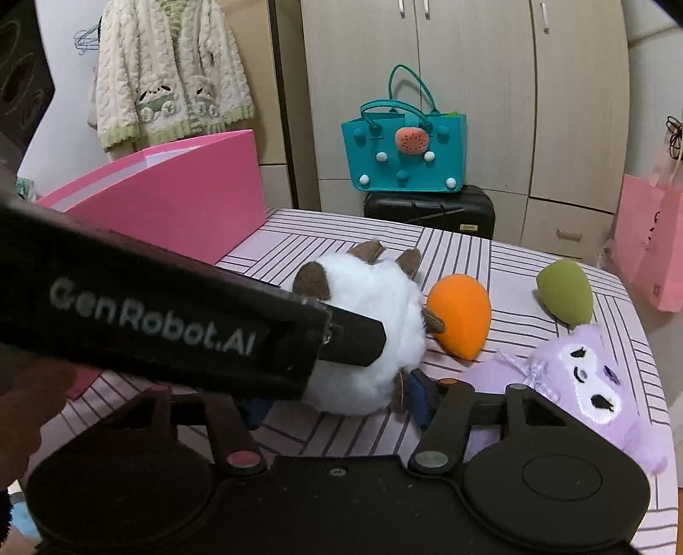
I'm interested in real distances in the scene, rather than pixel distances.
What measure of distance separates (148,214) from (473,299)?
22.2 cm

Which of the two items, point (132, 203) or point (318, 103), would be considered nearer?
point (132, 203)

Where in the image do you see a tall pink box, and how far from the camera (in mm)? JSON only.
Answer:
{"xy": [170, 205], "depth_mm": 214}

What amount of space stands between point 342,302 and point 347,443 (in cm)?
6.5

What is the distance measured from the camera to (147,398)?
0.083 metres

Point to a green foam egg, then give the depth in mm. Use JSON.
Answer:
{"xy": [565, 290], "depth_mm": 171}

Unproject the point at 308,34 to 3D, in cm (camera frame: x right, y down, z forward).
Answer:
(-8.6, -78.5, 72.1)

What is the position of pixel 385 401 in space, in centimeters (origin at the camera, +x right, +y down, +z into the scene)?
(2.2, 4.7, 13.4)

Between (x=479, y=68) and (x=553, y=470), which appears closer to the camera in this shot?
(x=553, y=470)

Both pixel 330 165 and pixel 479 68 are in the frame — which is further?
pixel 330 165

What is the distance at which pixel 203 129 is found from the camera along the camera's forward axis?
858 mm

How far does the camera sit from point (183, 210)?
229mm

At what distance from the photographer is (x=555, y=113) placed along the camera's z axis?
2.087 feet

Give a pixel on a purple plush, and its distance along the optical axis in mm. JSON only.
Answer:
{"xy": [576, 384], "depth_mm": 103}

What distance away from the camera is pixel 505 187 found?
0.825m

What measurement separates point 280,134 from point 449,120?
67.2 centimetres

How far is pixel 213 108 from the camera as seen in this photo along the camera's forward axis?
868 millimetres

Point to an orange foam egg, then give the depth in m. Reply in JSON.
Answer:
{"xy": [461, 316], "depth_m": 0.160}

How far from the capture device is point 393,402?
142 millimetres

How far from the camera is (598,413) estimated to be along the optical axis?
9.1cm

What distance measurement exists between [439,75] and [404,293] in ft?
2.847
